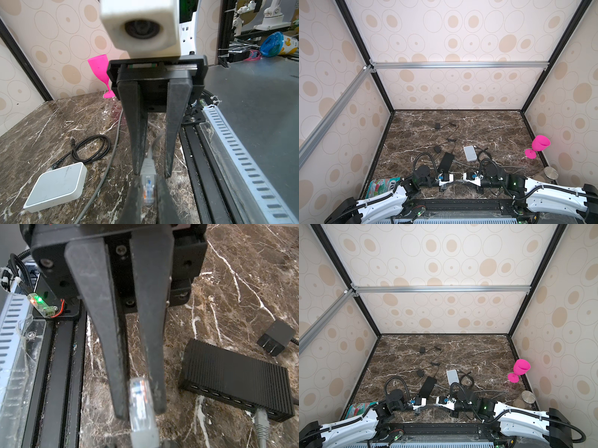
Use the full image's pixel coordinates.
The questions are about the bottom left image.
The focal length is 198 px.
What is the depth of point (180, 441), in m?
0.235
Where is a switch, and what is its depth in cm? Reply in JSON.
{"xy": [235, 372], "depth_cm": 26.6}
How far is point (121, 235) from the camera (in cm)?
9.8
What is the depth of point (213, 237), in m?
0.514
